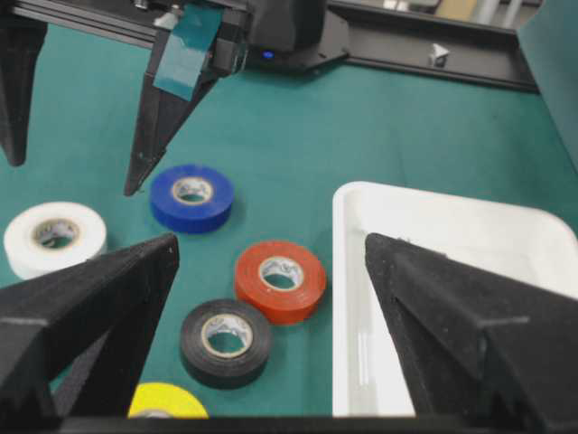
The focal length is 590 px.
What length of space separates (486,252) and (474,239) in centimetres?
1.7

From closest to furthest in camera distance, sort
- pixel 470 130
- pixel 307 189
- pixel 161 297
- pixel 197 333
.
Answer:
pixel 161 297 < pixel 197 333 < pixel 307 189 < pixel 470 130

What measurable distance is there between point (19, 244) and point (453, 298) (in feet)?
1.34

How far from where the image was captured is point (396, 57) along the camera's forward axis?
78.1 cm

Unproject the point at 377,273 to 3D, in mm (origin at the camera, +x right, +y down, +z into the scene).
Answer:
(23, 12, 148)

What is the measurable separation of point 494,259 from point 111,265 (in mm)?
473

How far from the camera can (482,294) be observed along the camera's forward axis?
0.327 ft

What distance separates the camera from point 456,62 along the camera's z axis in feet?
2.59

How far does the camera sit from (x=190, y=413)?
36.4cm

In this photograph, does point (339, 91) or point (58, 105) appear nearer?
point (58, 105)

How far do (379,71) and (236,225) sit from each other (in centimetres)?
35.7

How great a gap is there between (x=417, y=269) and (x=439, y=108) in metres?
0.64

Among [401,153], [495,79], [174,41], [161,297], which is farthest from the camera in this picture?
[495,79]

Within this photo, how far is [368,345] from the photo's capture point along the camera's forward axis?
0.44 meters

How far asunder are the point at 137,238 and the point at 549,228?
1.179 feet

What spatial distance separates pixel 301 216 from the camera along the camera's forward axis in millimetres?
535

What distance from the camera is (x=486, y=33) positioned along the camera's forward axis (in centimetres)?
84.6

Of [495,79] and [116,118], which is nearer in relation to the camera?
[116,118]

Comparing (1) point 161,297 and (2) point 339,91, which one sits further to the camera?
(2) point 339,91

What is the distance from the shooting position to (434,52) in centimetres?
77.7

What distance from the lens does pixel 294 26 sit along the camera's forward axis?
685 millimetres

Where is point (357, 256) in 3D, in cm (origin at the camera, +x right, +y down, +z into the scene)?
(6.2, 2.7, 50.7)

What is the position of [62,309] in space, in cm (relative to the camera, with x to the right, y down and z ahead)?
(-3.6, 1.4, 9.4)
